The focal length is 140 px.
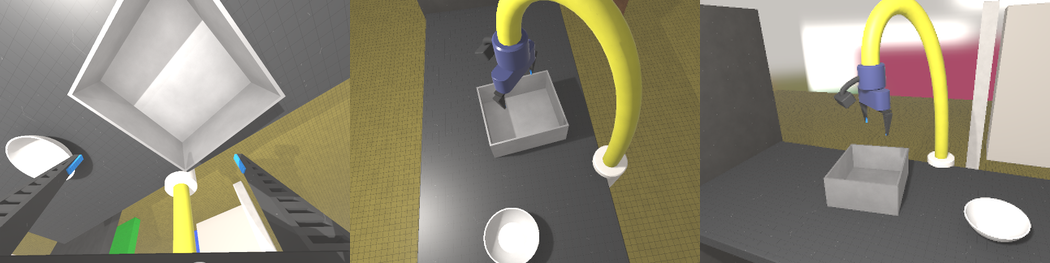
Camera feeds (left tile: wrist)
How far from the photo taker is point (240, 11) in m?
0.206

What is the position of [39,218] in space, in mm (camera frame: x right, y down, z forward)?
(-465, 298, 484)

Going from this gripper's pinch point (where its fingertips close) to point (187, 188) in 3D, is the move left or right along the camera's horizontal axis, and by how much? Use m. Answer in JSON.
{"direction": "right", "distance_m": 0.043}

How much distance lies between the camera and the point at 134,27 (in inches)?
8.32

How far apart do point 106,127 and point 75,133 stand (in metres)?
0.074

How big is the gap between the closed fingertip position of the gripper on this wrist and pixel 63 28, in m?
0.259

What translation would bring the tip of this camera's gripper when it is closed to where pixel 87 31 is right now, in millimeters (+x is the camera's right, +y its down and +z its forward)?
(-123, -170, 114)

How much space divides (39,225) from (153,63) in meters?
0.695

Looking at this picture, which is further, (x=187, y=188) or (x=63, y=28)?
(x=187, y=188)

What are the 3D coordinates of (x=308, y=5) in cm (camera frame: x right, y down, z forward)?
(19.2, -18.2, 20.3)

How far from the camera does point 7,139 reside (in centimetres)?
31.5

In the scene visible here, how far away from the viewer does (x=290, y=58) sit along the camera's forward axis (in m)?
0.239

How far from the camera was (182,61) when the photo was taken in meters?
0.236

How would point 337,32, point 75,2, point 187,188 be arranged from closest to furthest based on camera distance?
point 75,2 → point 337,32 → point 187,188

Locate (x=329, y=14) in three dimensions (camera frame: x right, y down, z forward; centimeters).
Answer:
(22.9, -17.3, 20.9)

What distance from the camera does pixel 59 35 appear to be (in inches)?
8.56

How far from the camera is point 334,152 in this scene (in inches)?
58.16

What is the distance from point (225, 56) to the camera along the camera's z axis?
0.766ft

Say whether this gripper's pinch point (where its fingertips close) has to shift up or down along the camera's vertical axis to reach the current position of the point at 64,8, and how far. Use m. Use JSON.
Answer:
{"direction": "up", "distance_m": 0.192}

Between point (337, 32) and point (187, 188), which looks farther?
point (187, 188)

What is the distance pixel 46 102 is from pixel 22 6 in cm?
14.5

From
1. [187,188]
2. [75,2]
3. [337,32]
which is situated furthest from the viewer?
[187,188]

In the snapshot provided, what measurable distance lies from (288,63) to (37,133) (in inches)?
20.30

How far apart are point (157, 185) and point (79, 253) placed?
98.8 cm

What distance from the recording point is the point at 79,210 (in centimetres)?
46.4

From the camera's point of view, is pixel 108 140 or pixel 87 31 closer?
pixel 87 31

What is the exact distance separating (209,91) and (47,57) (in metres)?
0.279
